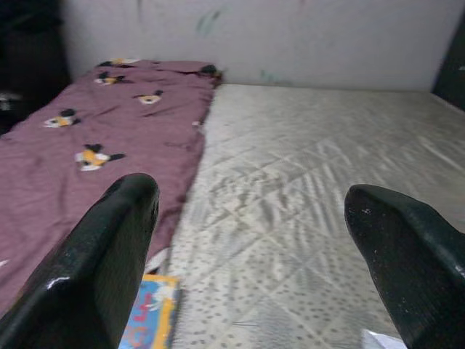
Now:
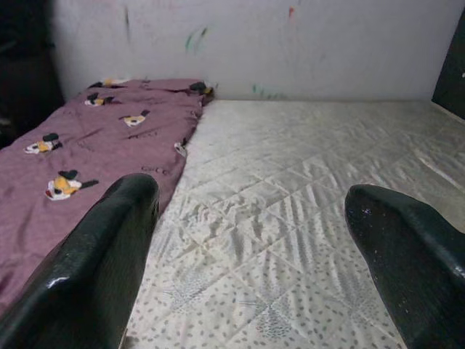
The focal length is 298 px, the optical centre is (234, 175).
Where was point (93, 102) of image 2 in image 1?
[104, 80]
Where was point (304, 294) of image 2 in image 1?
[334, 255]
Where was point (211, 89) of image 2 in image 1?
[221, 72]
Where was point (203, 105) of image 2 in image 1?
[213, 87]
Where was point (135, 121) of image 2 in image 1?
[150, 100]
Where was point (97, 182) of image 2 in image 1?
[124, 155]
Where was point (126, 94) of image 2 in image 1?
[137, 73]
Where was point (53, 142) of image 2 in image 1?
[72, 118]
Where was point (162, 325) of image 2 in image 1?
[209, 279]
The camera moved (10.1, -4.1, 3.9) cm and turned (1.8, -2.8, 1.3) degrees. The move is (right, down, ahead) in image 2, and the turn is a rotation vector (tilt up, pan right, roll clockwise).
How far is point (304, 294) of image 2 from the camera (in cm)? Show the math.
In image 1: (334, 255)
Lens distortion: small
Corrected for the turn = (334, 255) rotated by (-1.8, 2.8, -1.3) degrees = (353, 264)
Shift in x = 353 - 304 = 49 px
Pixels from centre = 353 - 234 = 119 px
Depth = (focal length * move right - pixels from centre * move ahead) / shift = (298 * 10.1 - 119 * 3.9) / 49 = (3009.8 - 464.1) / 49 = 2545.7 / 49 = 52.0 cm
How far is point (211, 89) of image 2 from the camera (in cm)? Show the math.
In image 1: (221, 72)
Lens distortion: small
Corrected for the turn = (221, 72) rotated by (-1.8, 2.8, -1.3) degrees = (233, 83)
Shift in x = 233 - 211 = 22 px
Pixels from centre = 233 - 234 = -1 px
Depth = (focal length * move right - pixels from centre * move ahead) / shift = (298 * 10.1 - (-1) * 3.9) / 22 = (3009.8 - (-3.9)) / 22 = 3013.7 / 22 = 137.0 cm
